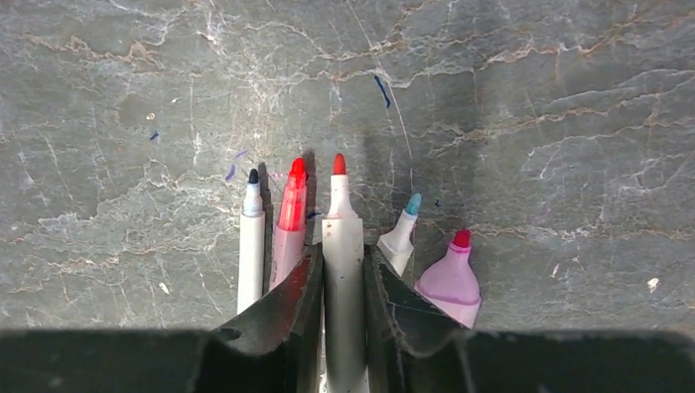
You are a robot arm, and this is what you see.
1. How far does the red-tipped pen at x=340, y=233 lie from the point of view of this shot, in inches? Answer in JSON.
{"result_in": 4.9}
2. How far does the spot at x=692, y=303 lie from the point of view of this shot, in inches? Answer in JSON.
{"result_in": 5.8}
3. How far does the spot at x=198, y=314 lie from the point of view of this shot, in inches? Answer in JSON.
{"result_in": 7.4}
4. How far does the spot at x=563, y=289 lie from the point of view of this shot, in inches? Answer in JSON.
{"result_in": 6.1}
